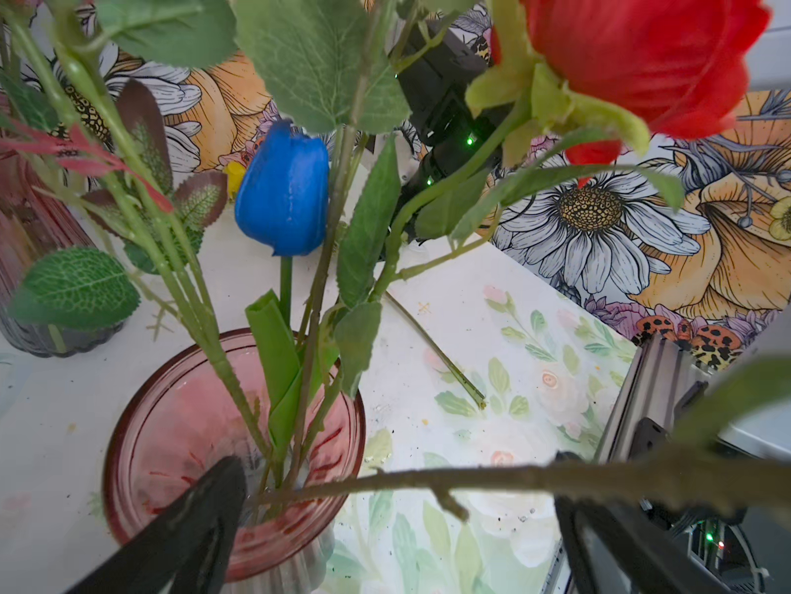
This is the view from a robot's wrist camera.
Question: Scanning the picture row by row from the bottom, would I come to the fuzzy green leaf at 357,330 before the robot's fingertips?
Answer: No.

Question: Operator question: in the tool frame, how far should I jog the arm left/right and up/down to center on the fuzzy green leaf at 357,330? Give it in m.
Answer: 0.016 m left, 0.021 m up.

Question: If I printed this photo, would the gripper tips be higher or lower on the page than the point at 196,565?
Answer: Higher.

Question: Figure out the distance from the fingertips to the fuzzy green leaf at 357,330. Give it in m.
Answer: 0.047 m.

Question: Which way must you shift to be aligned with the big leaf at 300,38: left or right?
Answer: Left.

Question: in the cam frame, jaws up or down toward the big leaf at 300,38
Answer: Up.

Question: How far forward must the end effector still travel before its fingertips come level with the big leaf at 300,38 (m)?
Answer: 0.058 m.

